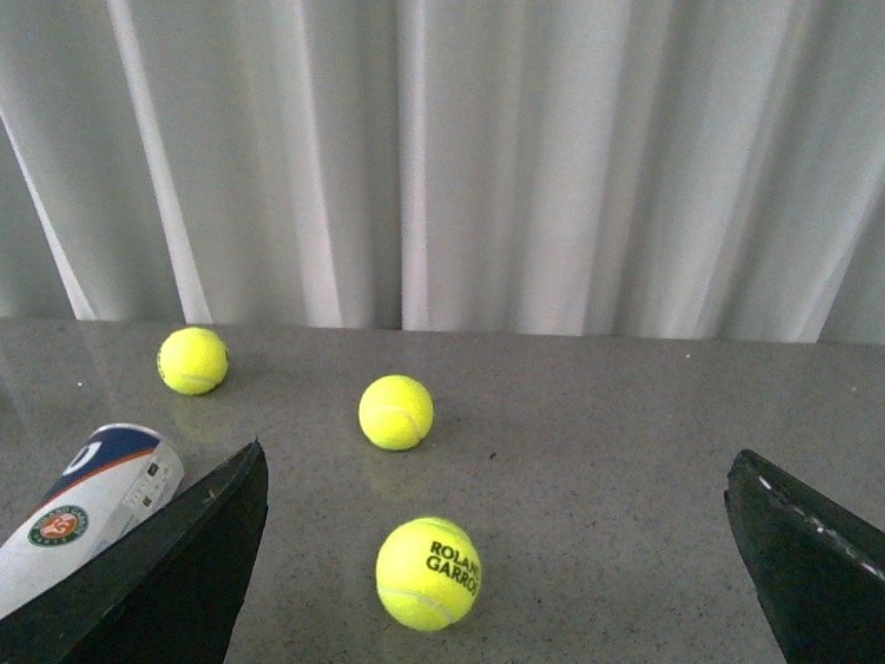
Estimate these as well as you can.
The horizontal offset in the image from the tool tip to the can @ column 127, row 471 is 0.235 metres to the left.
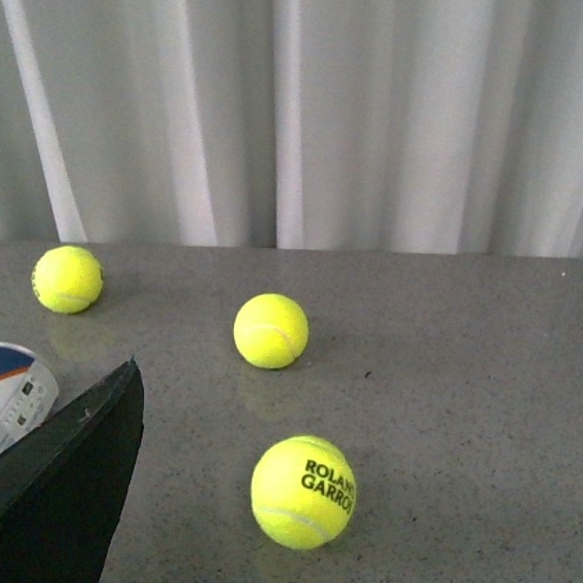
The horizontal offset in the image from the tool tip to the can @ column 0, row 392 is 0.236 metres to the left.
